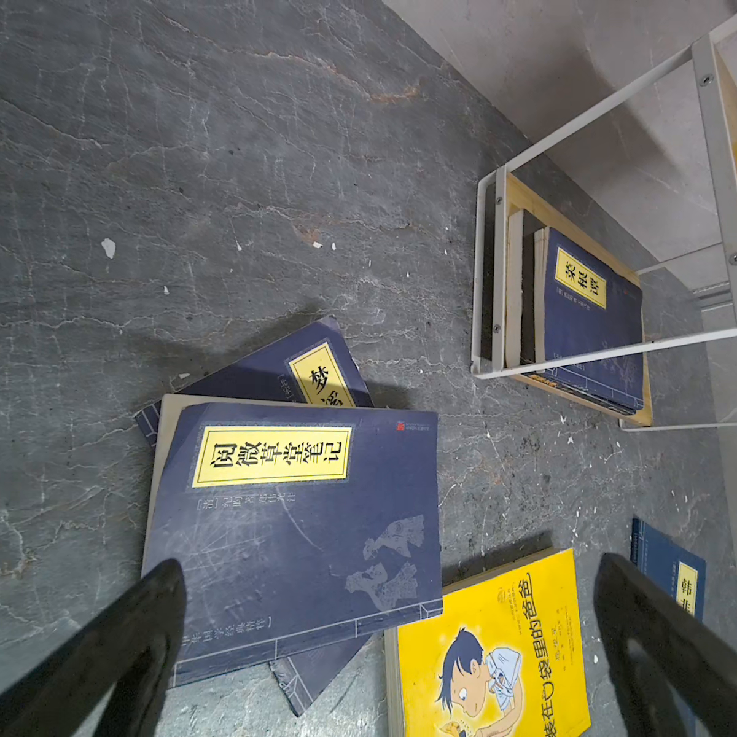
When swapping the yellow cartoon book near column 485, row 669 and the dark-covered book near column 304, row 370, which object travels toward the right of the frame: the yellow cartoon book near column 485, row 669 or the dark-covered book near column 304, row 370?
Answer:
the dark-covered book
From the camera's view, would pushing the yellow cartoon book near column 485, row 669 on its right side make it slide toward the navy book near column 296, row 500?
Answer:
yes
